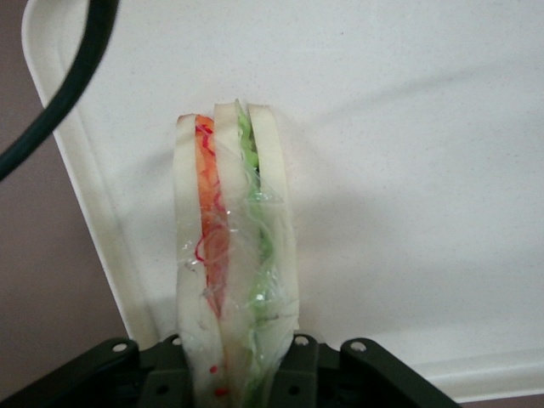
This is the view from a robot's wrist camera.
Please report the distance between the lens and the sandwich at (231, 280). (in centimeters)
It's roughly 10.9 centimeters from the lens.
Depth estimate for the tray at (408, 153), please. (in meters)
That's 0.167 meters.
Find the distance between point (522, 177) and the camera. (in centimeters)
About 16.4 centimeters.
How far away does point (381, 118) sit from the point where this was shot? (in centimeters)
I'd estimate 16.4 centimeters.
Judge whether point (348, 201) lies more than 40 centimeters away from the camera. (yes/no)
no
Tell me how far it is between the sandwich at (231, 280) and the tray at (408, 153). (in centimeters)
It comes to 11.3 centimeters.
